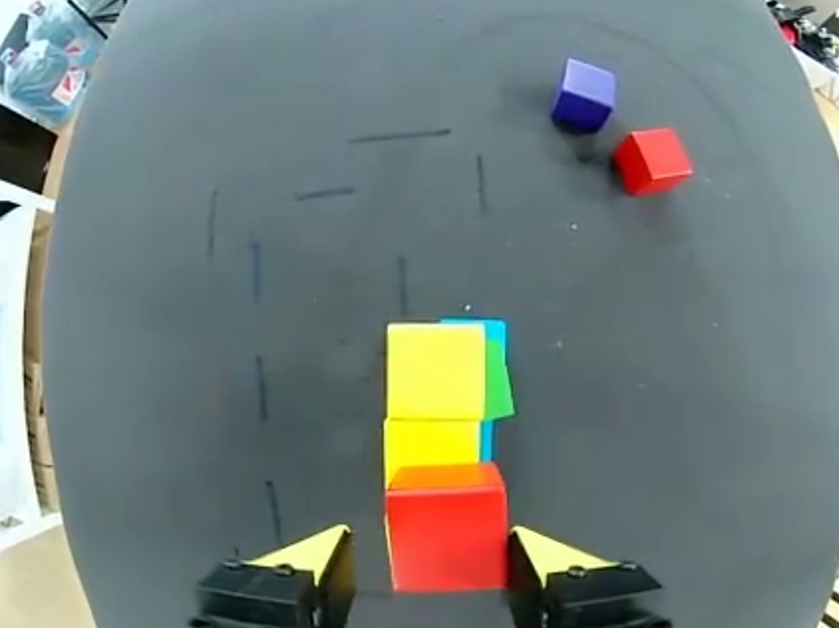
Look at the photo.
Q1. If the purple cube @ (589, 88) is the reference, is the red cube @ (446, 509) closer to the camera or farther away?
A1. closer

Q2. Right or left? Which way must the purple cube @ (589, 88) be moved for it to appear horizontally centred in the photo?
A2. left

Q3. For a robot that picked up the purple cube @ (589, 88), which way would it carry it to reach the red cube @ (446, 509), left or right in the frame?
A3. left

